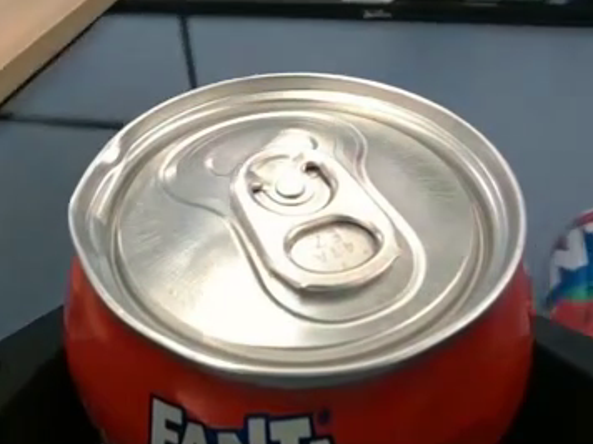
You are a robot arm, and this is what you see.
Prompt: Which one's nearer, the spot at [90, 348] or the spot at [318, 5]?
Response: the spot at [90, 348]

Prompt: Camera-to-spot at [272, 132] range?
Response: approximately 0.078 meters

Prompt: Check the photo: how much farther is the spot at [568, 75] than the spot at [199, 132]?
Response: approximately 0.411 meters

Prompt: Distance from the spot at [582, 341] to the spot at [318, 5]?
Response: approximately 0.576 meters

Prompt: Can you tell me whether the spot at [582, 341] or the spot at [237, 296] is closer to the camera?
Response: the spot at [237, 296]

